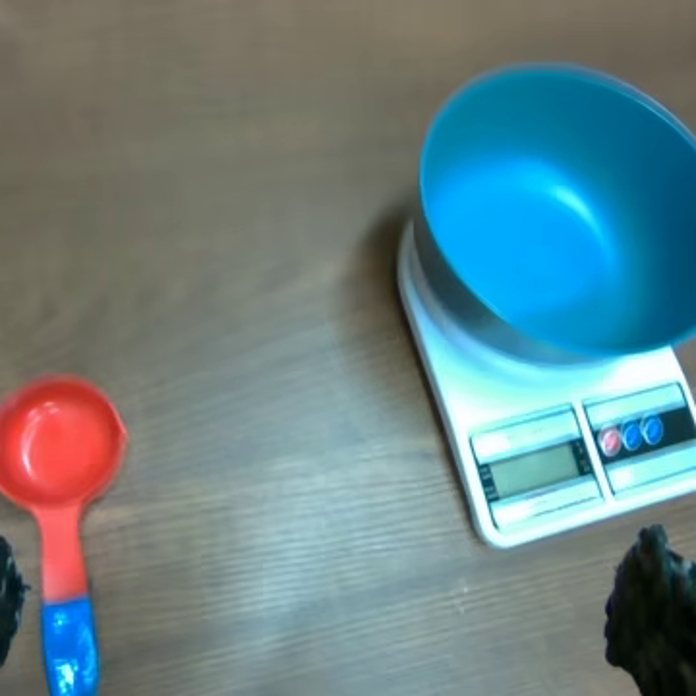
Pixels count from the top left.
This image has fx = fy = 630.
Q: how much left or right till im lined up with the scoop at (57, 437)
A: Looks like 139 millimetres left.
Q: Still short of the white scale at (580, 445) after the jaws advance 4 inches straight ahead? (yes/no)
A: Yes
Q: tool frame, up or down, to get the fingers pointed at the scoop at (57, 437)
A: In the tool frame, the vertical direction toward the scoop at (57, 437) is down.
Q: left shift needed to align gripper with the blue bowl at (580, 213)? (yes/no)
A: No
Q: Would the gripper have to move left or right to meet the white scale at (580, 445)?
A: Confirmed: right.
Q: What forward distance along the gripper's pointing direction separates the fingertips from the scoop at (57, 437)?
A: Estimated 198 millimetres.
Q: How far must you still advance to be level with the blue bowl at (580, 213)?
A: Roughly 308 millimetres.
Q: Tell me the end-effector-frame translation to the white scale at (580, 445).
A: You'd move 142 millimetres right, 132 millimetres down and 223 millimetres forward.
